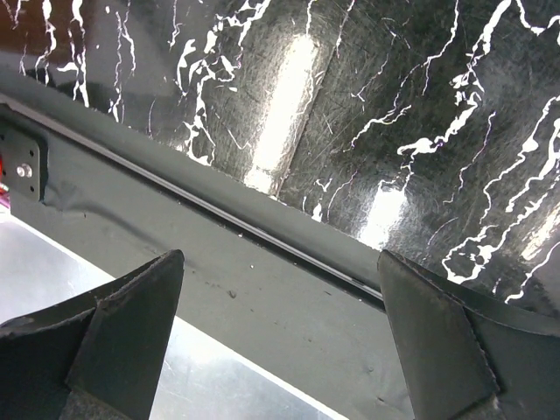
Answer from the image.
<question>Need to know the nearer one: point (x=380, y=102) or point (x=77, y=274).</question>
<answer>point (x=380, y=102)</answer>
<question>Say the depth of point (x=402, y=181). (Unit: cm) Digits only.</question>
<answer>22.5</answer>
<question>Depth to point (x=188, y=295), please. (Unit: cm) Digits only.</question>
<answer>32.6</answer>
<question>Is point (x=101, y=397) less than 11 cm from the camera? (Y/N)</question>
<answer>Y</answer>
<question>quick check: point (x=52, y=41) or point (x=370, y=53) closer to cam?</question>
<answer>point (x=370, y=53)</answer>
<question>distance point (x=370, y=53) and point (x=101, y=397)
(Unit: cm) Digits only.</question>
<answer>21.2</answer>
